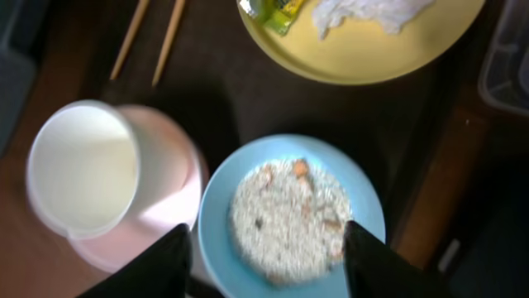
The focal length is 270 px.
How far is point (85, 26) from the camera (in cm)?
26.6
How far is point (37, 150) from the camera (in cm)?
16.1
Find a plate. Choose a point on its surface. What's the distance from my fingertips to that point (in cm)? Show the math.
Where the fingertips would meet: at (261, 246), depth ~ 9.5 cm
Plate: at (360, 56), depth ~ 20.9 cm
Ahead = object depth - fingertip depth = 20.9 - 9.5 = 11.4 cm
Right of the fingertips ~ 7.8 cm
Down from the fingertips ~ -10.6 cm
Distance = sqrt(ahead**2 + right**2 + down**2) = sqrt(11.4**2 + 7.8**2 + (-10.6)**2) = 17.4 cm
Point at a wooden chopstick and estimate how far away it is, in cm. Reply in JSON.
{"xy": [166, 42], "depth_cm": 24.2}
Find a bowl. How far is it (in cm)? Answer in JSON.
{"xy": [240, 281], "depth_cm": 18.8}
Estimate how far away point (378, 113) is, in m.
0.21
